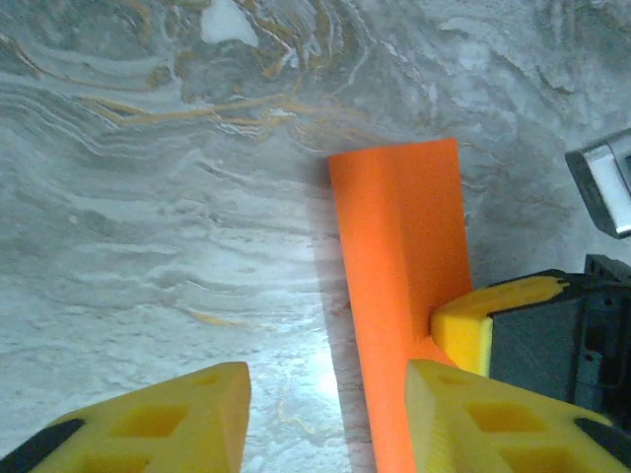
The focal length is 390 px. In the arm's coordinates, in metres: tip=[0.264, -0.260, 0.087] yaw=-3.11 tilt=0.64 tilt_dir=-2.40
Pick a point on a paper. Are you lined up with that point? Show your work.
Paper: pixel (399, 286)
Spot straight below the gripper: (238, 316)
Gap right in the picture ≈ 0.081 m
Gap up in the picture ≈ 0.005 m
Picture right, in the arm's axes = (cos(yaw), sin(yaw)) = (cos(-3.11), sin(-3.11)) = (-1.000, -0.032)
Picture up, in the arm's axes = (-sin(yaw), cos(yaw)) = (0.032, -1.000)
Move = gap right × picture right + gap up × picture up = 0.081 × (-1.000, -0.032) + 0.005 × (0.032, -1.000) = (-0.081, -0.008) m
New position = tip + move = (0.264, -0.260) + (-0.081, -0.008) = (0.183, -0.268) m
Distance to move = √((-0.081)² + (-0.008)²) = 0.081 m
Lined up (within 0.02 m)? 0.081 ≥ 0.02, so no
